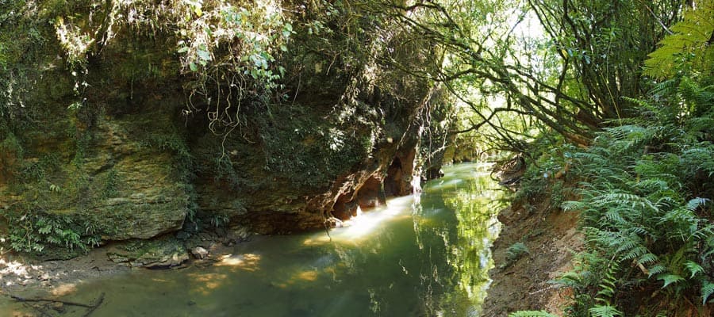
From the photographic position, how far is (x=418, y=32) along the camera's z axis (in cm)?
621

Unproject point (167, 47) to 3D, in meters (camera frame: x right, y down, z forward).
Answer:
(-3.68, -2.15, 6.95)

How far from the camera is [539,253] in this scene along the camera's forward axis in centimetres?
490

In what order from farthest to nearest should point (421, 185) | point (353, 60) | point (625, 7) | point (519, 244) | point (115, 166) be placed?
point (421, 185) → point (353, 60) → point (115, 166) → point (519, 244) → point (625, 7)

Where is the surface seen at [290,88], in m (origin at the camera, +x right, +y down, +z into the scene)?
(-1.57, -1.66, 8.46)

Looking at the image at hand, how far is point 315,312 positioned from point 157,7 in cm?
602

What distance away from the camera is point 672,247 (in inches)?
90.9

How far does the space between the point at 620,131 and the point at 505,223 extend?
453cm

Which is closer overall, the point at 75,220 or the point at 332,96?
the point at 75,220

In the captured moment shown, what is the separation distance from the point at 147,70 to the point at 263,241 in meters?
4.31

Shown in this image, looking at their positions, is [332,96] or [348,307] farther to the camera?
[332,96]

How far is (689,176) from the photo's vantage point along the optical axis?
272 cm

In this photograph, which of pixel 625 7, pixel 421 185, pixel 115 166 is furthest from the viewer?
pixel 421 185

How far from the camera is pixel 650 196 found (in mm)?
2543

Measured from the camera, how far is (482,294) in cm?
529

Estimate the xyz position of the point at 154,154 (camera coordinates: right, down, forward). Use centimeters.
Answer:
(-414, -7, 729)

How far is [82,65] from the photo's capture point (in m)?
6.48

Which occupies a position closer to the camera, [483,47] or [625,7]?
[625,7]

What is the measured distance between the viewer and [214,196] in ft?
26.4

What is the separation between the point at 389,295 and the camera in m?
5.59

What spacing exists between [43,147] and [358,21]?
6.45 meters

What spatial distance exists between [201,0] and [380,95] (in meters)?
6.00

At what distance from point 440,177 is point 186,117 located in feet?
50.1
